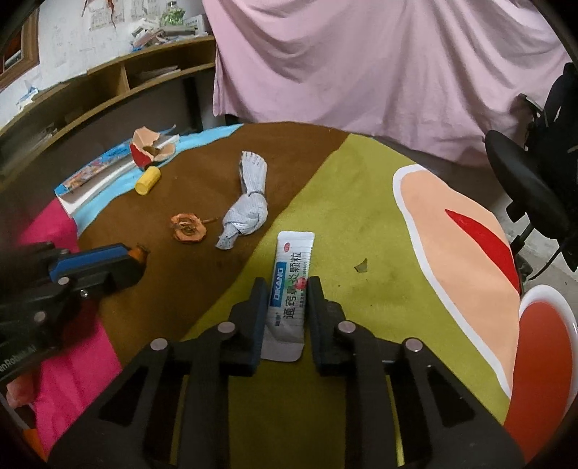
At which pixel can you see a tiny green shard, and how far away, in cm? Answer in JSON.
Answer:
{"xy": [361, 266], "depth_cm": 12.0}

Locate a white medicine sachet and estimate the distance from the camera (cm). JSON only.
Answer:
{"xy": [292, 274], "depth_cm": 11.8}

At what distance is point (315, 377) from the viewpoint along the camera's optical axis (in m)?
0.080

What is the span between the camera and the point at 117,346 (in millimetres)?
80

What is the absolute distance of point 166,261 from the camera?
0.122 meters

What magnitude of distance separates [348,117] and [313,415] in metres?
0.963

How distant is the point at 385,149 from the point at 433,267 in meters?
0.145

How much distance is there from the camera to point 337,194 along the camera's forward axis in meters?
0.158

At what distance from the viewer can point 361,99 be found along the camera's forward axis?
737 millimetres

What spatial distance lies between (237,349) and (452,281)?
12.6 centimetres

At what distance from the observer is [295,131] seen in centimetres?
24.1

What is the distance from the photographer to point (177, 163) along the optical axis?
20.2 cm

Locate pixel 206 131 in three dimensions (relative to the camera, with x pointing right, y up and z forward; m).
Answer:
(-0.114, 0.143, 0.287)

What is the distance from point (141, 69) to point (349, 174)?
37.10 inches

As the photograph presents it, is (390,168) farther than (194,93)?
No

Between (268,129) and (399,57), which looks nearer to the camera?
(268,129)

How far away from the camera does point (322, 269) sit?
0.395ft

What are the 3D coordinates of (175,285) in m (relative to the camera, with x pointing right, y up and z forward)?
(-0.062, -0.031, 0.113)

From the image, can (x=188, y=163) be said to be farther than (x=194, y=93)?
No
